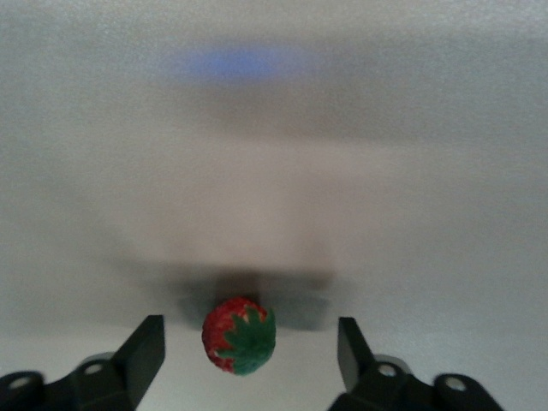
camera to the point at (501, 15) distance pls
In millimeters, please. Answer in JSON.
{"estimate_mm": 102}
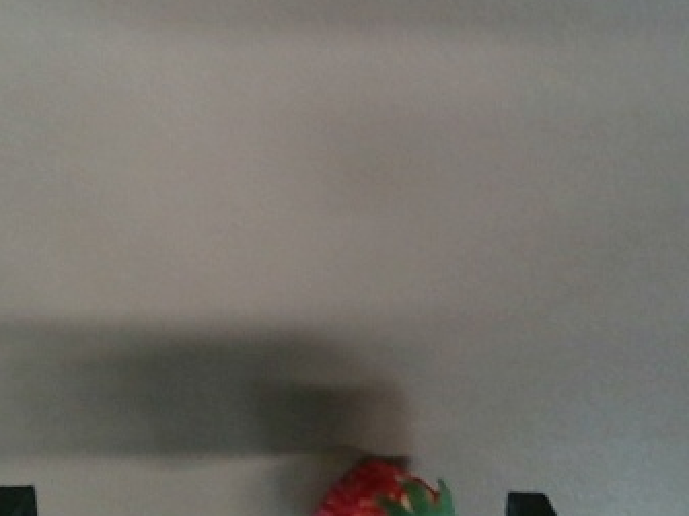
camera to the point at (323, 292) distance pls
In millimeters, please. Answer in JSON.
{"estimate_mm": 165}
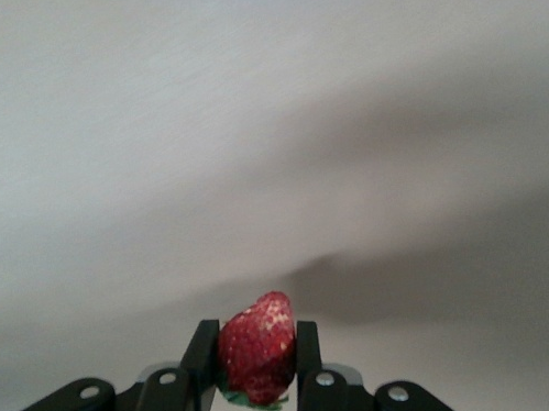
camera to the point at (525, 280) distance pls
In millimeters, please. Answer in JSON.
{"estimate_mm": 179}
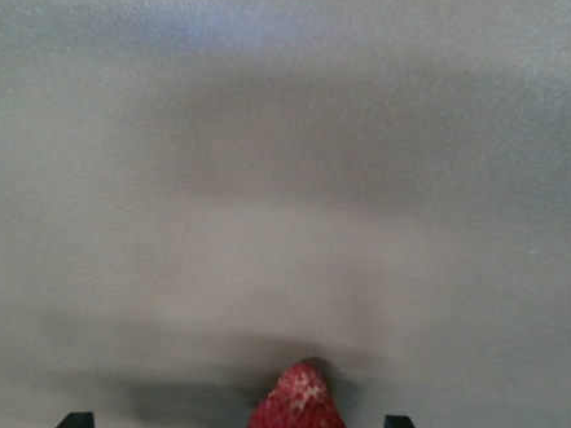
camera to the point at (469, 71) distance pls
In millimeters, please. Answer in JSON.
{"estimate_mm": 123}
